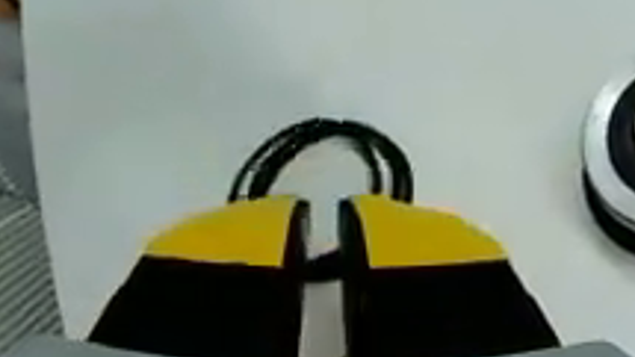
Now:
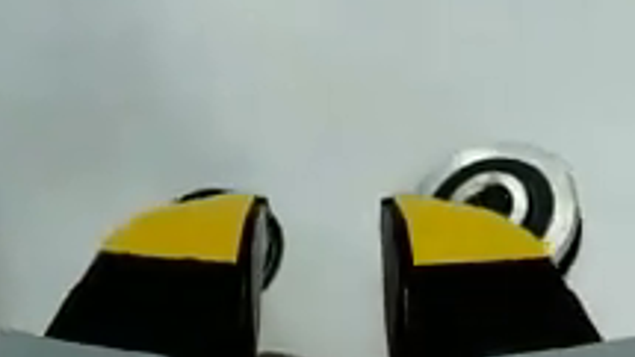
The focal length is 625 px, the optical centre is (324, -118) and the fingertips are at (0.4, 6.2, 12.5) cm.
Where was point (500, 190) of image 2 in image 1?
out of view
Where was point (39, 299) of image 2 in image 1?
[92, 291]
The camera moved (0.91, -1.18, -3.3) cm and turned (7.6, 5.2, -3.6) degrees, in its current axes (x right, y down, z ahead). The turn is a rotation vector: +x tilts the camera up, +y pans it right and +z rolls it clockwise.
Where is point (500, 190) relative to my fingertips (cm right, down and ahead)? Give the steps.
In image 1: out of view, so can't triangulate
Depth ≈ 13.2 cm
Right of the camera ≈ 4.2 cm
Down from the camera ≈ 7.3 cm
Offset = (right, down, depth) − fingertips = (4.2, 7.3, 13.2) − (0.4, 6.2, 12.5) = (3.8, 1.1, 0.7) cm
Is that point where the fingertips would close? maybe
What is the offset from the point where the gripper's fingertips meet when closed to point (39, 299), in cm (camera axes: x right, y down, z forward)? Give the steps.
In image 1: (92, 291)
Lens distortion: too large to triangulate
Depth ≈ 16.3 cm
Right of the camera ≈ -9.8 cm
Down from the camera ≈ 14.3 cm
Offset = (right, down, depth) − fingertips = (-9.8, 14.3, 16.3) − (0.4, 6.2, 12.5) = (-10.2, 8.1, 3.8) cm
Is that point where the fingertips would close? no
